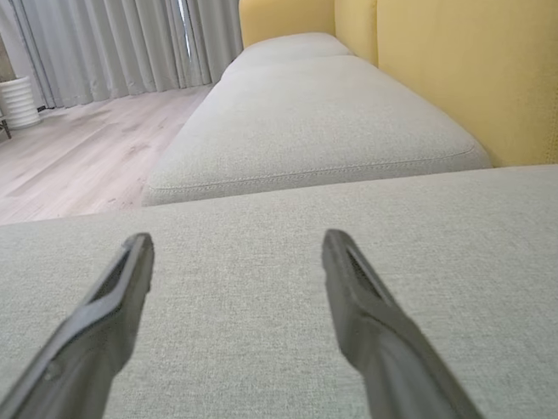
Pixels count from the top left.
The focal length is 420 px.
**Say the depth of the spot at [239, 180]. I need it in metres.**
The depth is 0.635 meters.

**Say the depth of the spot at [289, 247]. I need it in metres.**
The depth is 0.344 meters.

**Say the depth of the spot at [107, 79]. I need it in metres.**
The depth is 3.652 meters.

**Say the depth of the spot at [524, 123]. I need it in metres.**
The depth is 0.617 meters.

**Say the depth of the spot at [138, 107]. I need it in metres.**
The depth is 3.129 meters.

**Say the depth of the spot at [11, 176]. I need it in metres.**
The depth is 1.956 meters.

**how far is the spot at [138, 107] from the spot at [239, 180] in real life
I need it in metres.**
I'd say 2.795 meters.

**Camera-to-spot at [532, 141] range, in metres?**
About 0.611 meters.

